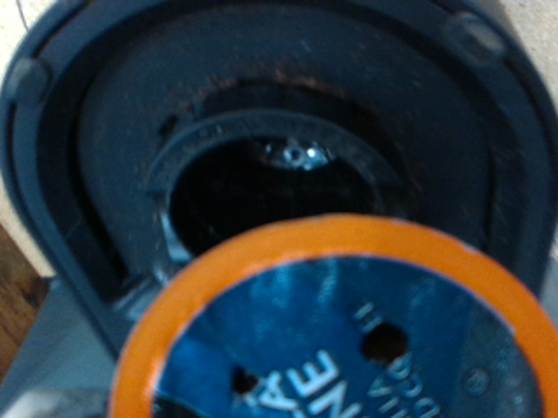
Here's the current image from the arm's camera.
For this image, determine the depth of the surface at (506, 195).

0.111 m

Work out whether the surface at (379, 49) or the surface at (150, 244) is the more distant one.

the surface at (150, 244)

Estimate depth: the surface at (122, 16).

0.091 m

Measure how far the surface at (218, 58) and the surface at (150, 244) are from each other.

0.059 m

